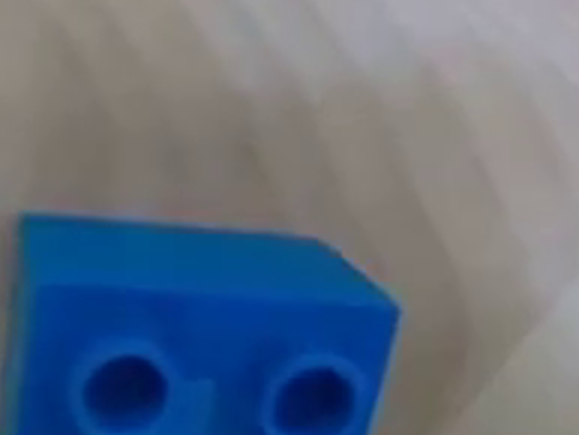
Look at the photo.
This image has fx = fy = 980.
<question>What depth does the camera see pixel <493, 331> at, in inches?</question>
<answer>I'd say 4.4 inches.</answer>
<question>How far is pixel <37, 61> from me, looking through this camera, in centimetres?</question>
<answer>About 8.8 centimetres.</answer>
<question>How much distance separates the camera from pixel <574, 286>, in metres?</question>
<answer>It's about 0.113 metres away.</answer>
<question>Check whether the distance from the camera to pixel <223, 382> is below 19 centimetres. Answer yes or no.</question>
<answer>Yes.</answer>
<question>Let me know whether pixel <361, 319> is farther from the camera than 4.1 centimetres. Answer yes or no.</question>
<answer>Yes.</answer>
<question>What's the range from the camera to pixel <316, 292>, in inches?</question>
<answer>It's 3.3 inches away.</answer>
